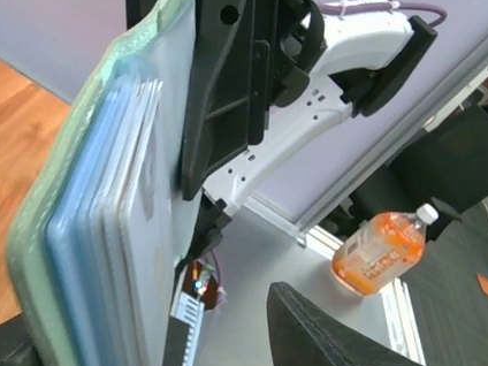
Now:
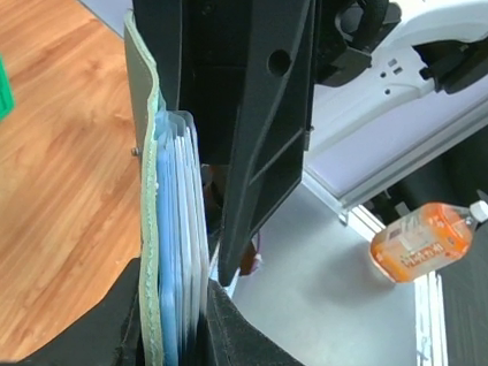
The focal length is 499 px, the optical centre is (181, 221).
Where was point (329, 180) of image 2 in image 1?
[281, 205]
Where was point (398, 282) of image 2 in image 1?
[364, 295]
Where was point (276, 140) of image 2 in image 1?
moved
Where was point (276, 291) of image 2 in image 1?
[244, 321]
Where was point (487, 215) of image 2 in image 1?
[433, 217]
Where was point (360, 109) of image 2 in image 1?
[289, 133]
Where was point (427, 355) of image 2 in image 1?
hidden
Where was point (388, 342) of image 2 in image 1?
hidden
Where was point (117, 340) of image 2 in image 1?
on the gripper
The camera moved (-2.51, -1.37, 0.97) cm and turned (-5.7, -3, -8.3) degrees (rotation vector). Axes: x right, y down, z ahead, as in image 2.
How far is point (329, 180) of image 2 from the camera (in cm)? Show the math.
In image 1: (281, 205)
Lens distortion: small
With the camera's turn undone = (281, 205) rotated by (5.7, 3, 8.3) degrees = (314, 172)
Parallax in x = 314 - 329 = -15 px
Pixels from centre = 314 - 181 = 133 px
Depth = (focal length * move right - pixels from centre * move ahead) / parallax = (499 * (-2.51) - 133 * 0.97) / (-15) = (-1252.49 - 129.01) / (-15) = -1381.5 / (-15) = 92.1 cm
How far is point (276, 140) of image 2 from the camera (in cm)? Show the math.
In image 1: it moved, so can't triangulate
Estimated depth ~ 20.3 cm
